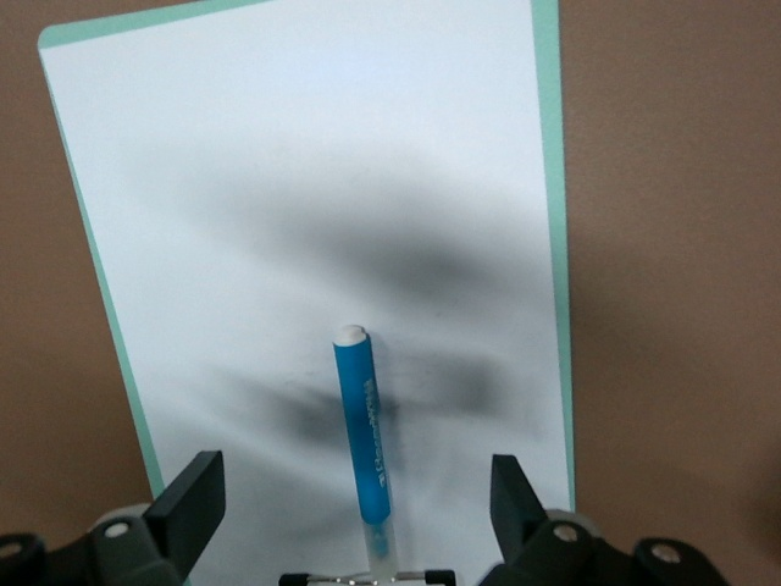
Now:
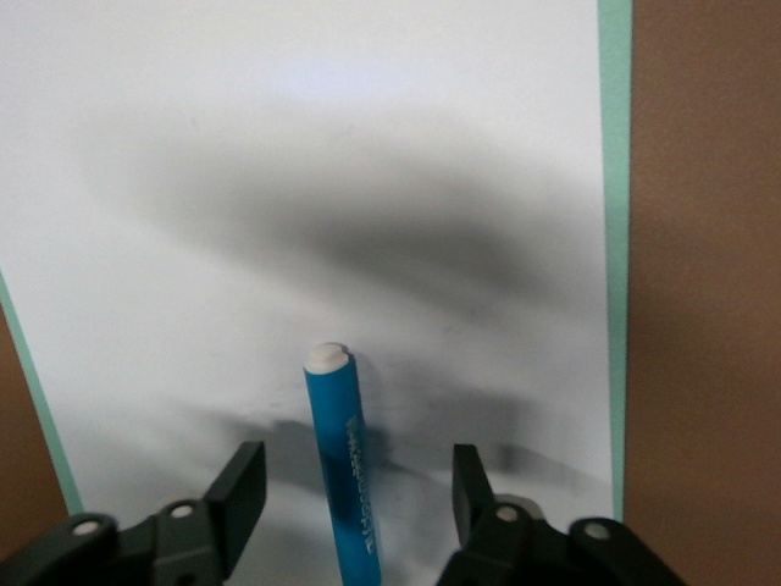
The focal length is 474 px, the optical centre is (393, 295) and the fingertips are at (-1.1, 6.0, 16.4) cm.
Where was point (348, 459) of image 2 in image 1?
[365, 412]
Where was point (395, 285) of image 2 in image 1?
[399, 282]
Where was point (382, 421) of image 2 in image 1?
[391, 385]
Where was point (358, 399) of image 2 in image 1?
[372, 368]
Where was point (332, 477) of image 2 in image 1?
[354, 425]
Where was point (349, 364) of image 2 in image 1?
[366, 340]
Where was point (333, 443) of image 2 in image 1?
[354, 400]
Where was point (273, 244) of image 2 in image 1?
[306, 252]
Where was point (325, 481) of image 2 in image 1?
[348, 431]
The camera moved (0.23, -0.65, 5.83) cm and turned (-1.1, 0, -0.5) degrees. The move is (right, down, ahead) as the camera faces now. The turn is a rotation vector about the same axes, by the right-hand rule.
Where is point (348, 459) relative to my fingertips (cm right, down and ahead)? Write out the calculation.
In image 1: (365, 412)
Lens distortion: small
With the camera's turn undone = (365, 412) rotated by (1.1, 0, 0.5) degrees = (364, 402)
Shift in y = 402 − 459 = -57 px
Pixels from centre = 402 − 295 = 107 px
Depth = (focal length × move down − pixels from centre × move ahead) / shift = (474 × (-0.65) − 107 × 5.83) / (-57) = (-308.1 − 623.81) / (-57) = -931.91 / (-57) = 16.3 cm
Right of the camera = (x − centre x) × depth / focal length = (348 − 393) × 16.3 / 474 = -1.5 cm
Down from the camera = (y − centre y) × depth / focal length = (459 − 295) × 16.3 / 474 = 5.6 cm
From the fingertips = (right, down, depth) − fingertips = (-1.5, 5.6, 16.3) − (-1.1, 6.0, 16.4) = (-0.4, -0.4, -0.1) cm
Would the fingertips close on that exact spot? yes
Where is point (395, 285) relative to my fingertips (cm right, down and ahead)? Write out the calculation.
In image 1: (399, 282)
Lens distortion: small
With the camera's turn undone = (399, 282) rotated by (1.1, 0, 0.5) degrees = (399, 273)
Shift in y = 273 − 285 = -12 px
Pixels from centre = 273 − 295 = -22 px
Depth = (focal length × move down − pixels from centre × move ahead) / shift = (474 × (-0.65) − (-22) × 5.83) / (-12) = (-308.1 − (-128.26)) / (-12) = -179.84 / (-12) = 15.0 cm
Right of the camera = (x − centre x) × depth / focal length = (395 − 393) × 15.0 / 474 = 0.1 cm
Down from the camera = (y − centre y) × depth / focal length = (285 − 295) × 15.0 / 474 = -0.3 cm
From the fingertips = (right, down, depth) − fingertips = (0.1, -0.3, 15.0) − (-1.1, 6.0, 16.4) = (1.2, -6.3, -1.4) cm
Would the fingertips close on that exact spot? no
